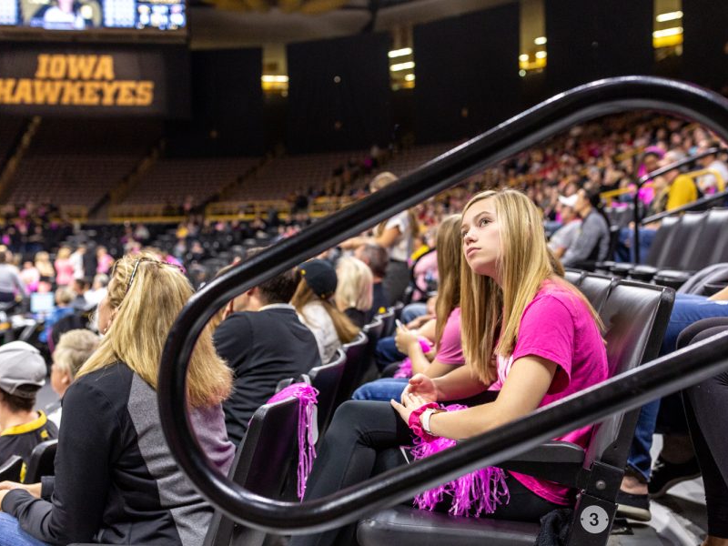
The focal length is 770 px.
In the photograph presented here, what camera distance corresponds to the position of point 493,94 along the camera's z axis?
16.6m

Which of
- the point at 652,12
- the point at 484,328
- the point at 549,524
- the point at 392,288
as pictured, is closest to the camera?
the point at 549,524

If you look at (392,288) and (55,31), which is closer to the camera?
(392,288)

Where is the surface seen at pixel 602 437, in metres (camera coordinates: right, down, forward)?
(0.45, 0.31, 1.46)

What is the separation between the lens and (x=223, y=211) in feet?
63.9

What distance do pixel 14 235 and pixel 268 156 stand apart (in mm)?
7175

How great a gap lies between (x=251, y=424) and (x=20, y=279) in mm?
9239

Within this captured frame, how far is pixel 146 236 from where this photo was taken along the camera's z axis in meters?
17.3

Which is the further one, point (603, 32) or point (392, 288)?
point (603, 32)

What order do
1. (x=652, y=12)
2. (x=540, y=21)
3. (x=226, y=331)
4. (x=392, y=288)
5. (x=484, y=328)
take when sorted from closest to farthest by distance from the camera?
(x=484, y=328) → (x=226, y=331) → (x=392, y=288) → (x=652, y=12) → (x=540, y=21)

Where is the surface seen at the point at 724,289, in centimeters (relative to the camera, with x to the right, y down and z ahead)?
(103, 5, 219)

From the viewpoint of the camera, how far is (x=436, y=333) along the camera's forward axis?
2655 millimetres

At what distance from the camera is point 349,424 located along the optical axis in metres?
1.86

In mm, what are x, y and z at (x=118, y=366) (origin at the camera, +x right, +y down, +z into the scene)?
(-526, 200, 1657)

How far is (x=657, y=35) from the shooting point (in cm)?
1543

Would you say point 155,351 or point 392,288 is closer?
point 155,351

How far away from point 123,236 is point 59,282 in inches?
202

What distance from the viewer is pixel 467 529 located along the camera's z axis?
1528 millimetres

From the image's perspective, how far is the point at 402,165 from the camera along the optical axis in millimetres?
18091

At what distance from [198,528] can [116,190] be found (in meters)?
20.0

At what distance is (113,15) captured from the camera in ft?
54.6

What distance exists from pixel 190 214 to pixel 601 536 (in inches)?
726

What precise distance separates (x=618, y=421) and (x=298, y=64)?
1866 cm
